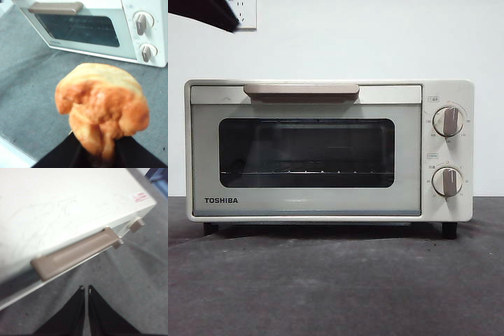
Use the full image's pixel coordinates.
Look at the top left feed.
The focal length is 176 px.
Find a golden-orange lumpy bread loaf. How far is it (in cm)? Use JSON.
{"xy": [103, 105], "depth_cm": 7.9}
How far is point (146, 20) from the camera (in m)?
0.296
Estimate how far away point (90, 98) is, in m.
0.081
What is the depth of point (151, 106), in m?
0.373
